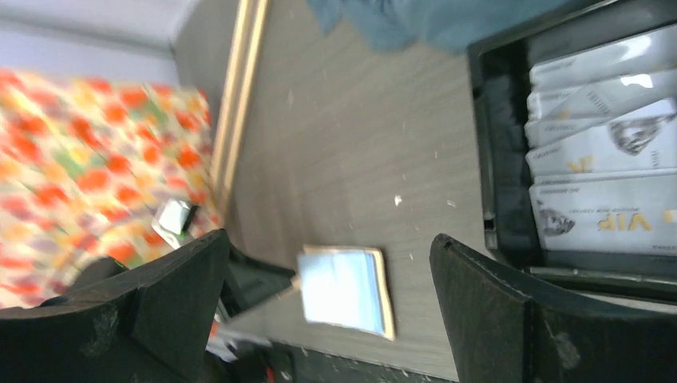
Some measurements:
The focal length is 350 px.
Q1. Left/right offset of the black plastic tray located at (586,24) with respect to the end effector? [inches]
A1. Right: 5.9in

Q2. The black plastic tray located at (586,24) — how far ahead of the fingertips along the approach axis? [inches]
A2. 4.7in

